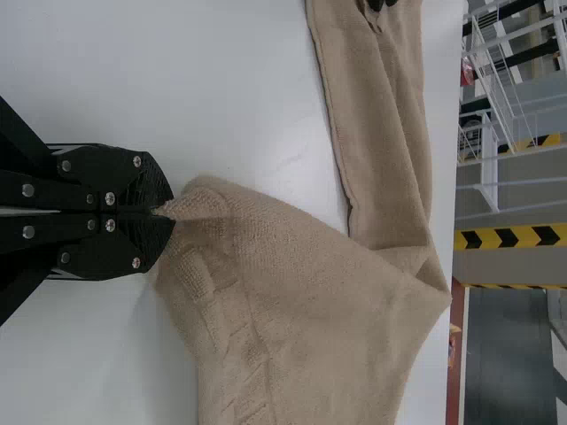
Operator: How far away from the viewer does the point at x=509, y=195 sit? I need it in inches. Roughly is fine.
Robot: 83
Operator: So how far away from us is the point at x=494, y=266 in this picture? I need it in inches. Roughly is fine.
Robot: 91
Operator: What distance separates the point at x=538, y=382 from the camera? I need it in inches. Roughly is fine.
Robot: 167
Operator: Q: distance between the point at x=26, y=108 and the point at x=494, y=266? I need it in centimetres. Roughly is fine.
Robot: 267
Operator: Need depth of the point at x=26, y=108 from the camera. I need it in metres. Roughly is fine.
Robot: 0.16
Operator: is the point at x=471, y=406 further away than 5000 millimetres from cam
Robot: Nope.
